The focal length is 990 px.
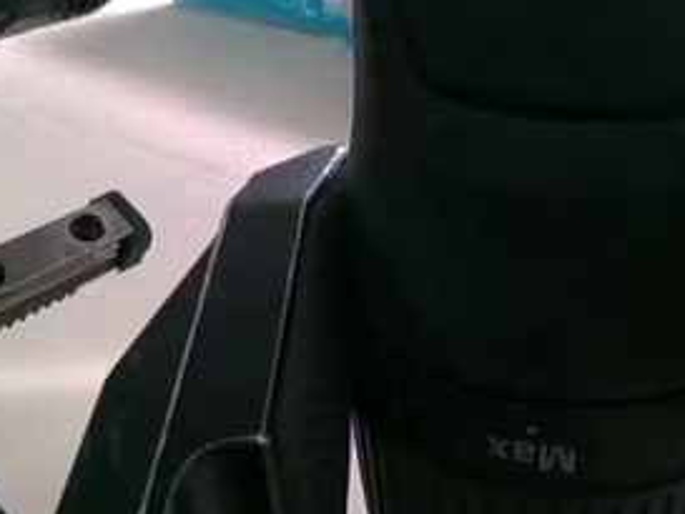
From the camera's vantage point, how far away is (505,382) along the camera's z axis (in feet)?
0.257

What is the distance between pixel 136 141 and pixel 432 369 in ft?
1.442

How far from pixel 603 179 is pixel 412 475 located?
0.034 metres

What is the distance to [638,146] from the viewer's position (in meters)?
0.068

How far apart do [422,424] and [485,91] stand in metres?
0.030

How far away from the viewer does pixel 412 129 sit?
2.90 inches

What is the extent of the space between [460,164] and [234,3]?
0.639 meters

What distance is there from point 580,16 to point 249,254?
0.101 ft

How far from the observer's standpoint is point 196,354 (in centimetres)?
6.8

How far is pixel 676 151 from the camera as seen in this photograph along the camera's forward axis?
0.068 m

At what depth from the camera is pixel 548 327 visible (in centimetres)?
7.5

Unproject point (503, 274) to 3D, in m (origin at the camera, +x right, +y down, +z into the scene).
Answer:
(0.012, 0.001, 0.074)

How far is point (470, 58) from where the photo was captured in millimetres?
68

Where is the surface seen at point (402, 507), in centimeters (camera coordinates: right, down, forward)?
(0.6, 2.3, 9.4)

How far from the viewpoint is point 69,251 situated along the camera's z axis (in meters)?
0.161

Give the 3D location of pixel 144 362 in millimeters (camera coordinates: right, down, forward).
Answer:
(-13, 7, 69)

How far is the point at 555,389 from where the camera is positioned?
7.7cm
